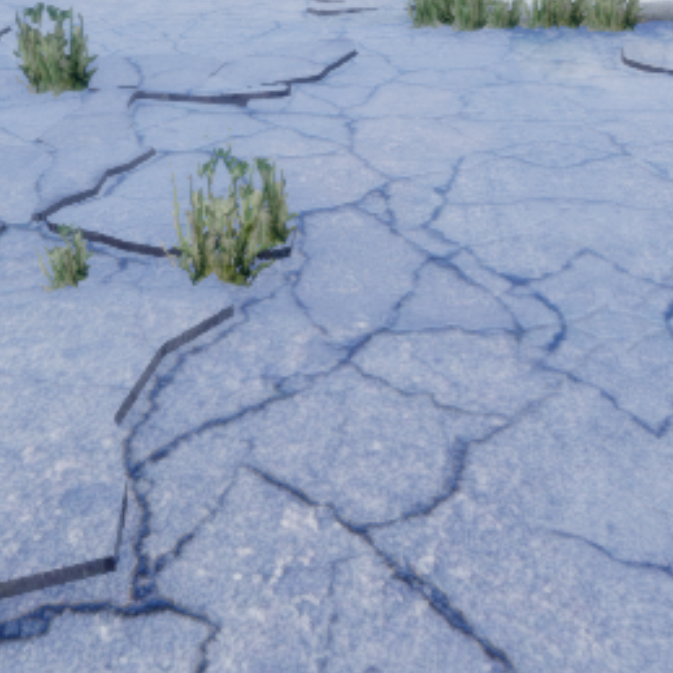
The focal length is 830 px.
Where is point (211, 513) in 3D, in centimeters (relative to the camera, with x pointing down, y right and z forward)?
(41, -30, 194)

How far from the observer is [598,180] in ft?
12.2

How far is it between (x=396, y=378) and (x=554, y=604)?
81 cm

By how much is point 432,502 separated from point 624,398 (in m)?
0.69

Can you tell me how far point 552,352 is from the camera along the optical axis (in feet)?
8.38

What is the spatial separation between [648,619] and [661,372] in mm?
901

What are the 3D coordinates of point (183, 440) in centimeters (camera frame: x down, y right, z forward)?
(27, -41, 215)

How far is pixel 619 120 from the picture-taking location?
14.4 ft

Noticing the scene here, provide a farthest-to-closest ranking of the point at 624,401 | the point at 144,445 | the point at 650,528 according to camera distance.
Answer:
the point at 624,401 > the point at 144,445 > the point at 650,528

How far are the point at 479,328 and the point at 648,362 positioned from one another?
468 mm

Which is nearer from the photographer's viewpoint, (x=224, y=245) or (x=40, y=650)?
(x=40, y=650)

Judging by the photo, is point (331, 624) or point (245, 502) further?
point (245, 502)

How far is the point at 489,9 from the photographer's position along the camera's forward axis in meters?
6.45

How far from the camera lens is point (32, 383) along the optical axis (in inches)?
88.4

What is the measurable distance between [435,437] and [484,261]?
3.40 feet

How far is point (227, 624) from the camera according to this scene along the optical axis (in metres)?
1.68

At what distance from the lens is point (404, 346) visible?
101 inches

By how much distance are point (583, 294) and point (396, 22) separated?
4.47 metres

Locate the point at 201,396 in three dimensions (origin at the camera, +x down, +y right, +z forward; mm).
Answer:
(164, -390, 2317)

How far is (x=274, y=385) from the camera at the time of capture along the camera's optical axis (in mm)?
2370

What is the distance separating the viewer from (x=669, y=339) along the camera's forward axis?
2.63m

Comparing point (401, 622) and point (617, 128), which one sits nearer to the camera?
point (401, 622)

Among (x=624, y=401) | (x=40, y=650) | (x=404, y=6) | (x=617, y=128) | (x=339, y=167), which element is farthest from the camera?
(x=404, y=6)
